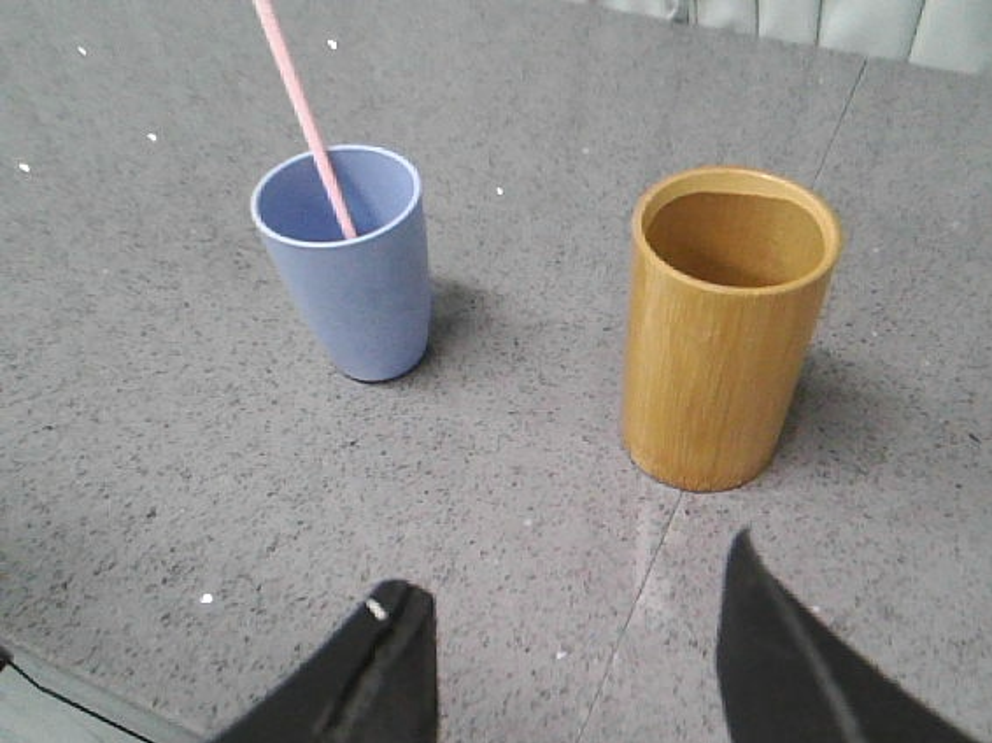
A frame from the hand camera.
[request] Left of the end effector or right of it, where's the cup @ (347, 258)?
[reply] Left.
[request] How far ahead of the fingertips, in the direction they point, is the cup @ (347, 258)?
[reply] Roughly 28.8 cm.
